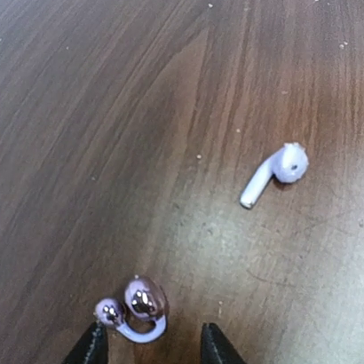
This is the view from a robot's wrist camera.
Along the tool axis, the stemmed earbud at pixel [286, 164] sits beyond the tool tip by 4.1cm.
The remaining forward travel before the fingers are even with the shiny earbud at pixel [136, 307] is 1.4cm.
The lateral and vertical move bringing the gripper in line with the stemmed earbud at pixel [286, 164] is 5.2cm to the right and 4.8cm up.
